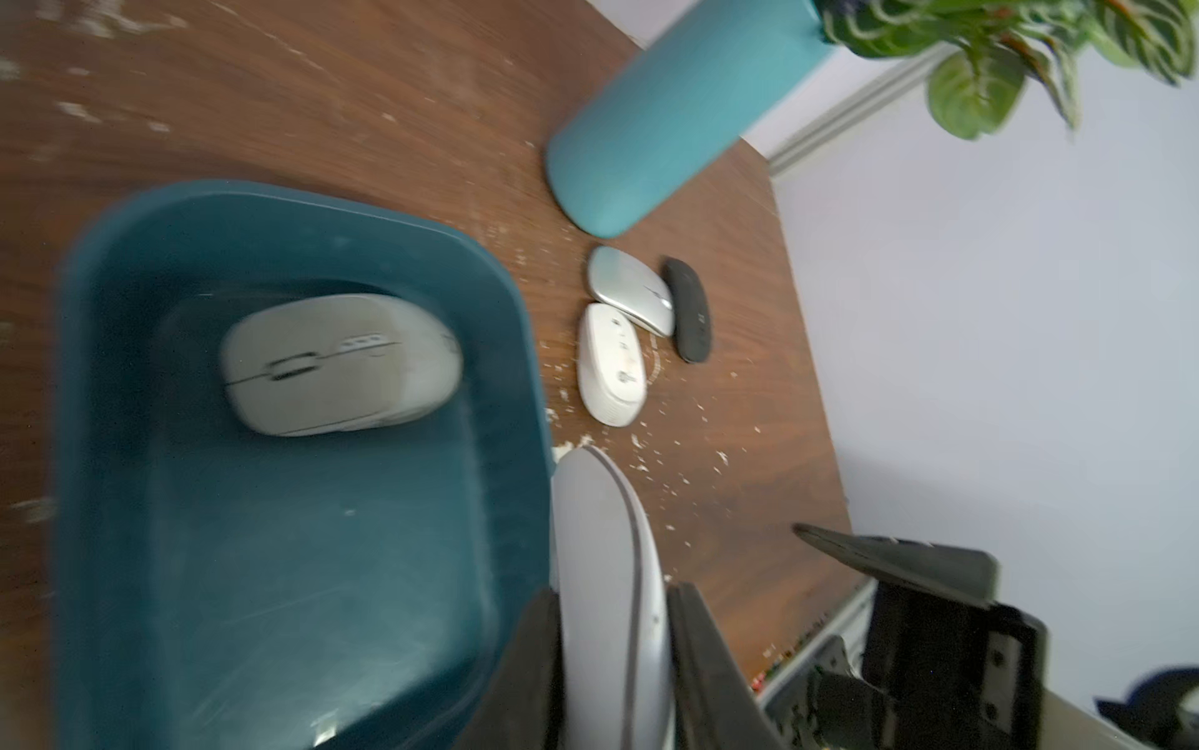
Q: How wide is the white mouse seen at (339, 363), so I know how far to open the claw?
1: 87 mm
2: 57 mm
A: 2
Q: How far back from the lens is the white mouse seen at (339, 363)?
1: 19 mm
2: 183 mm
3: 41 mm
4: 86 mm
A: 2
